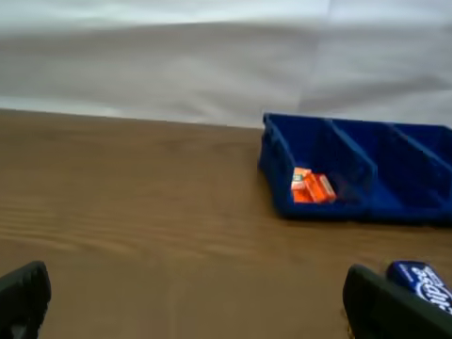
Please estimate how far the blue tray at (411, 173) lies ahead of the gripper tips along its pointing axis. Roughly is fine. About 0.32 m along the axis.
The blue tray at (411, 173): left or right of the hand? For the blue tray at (411, 173), it's right.
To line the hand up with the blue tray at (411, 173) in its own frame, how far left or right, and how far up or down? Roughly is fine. Go 0.28 m right and 0.12 m down.
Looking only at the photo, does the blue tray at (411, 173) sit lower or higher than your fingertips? The blue tray at (411, 173) is higher in the photo.
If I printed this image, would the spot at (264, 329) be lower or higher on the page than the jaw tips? The spot at (264, 329) is lower in the image.
